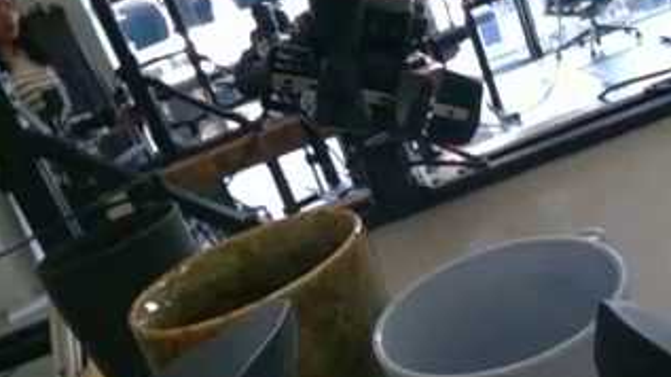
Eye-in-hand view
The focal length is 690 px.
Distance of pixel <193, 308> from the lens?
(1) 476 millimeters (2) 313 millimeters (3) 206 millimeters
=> (2)
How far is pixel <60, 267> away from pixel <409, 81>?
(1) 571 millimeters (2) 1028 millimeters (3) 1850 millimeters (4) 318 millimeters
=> (4)
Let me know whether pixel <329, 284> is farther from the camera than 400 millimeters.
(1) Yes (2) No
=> (2)
